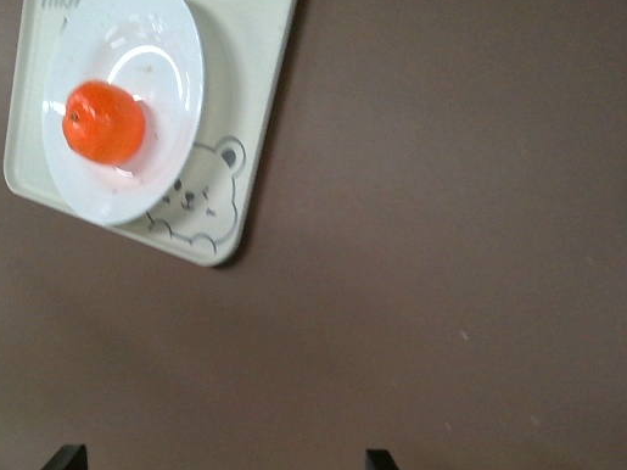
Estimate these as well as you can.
Input: find the forward offset of the plate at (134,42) from the fingertips along the tool axis
Roughly is fine.
Output: 12 inches
Input: to reach the orange the gripper should move how much each direction in its frame
Roughly is fine.
Output: 5 inches to the left; 7 inches up; 10 inches forward
Input: Is the plate positioned to the left or right of the gripper in this frame?
Output: Left
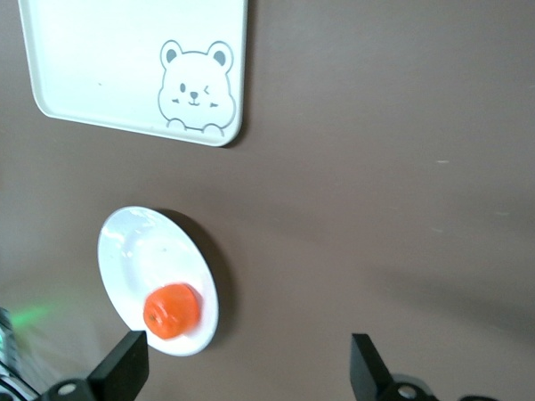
Input: find the forward offset of the plate at (146,253) from the fingertips along the tool axis
Roughly is fine.
Output: 13 inches
Input: Is the plate at (146,253) positioned to the left or right of the gripper in this frame?
Output: Left
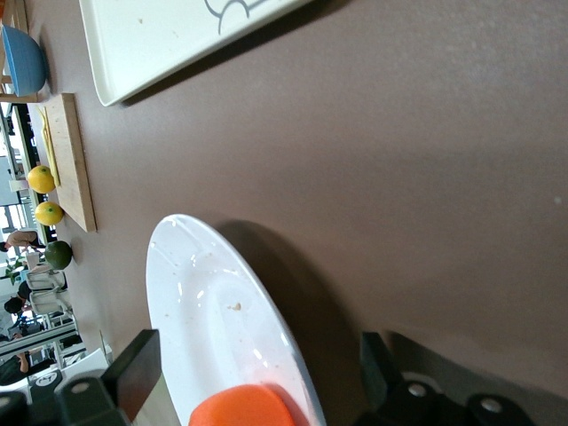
Input: find the forward offset of the plate at (225,336) from the fingertips along the tool axis
Roughly is fine.
Output: 4 inches
Input: Is the plate at (225,336) positioned to the left or right of the gripper in this frame?
Output: Left
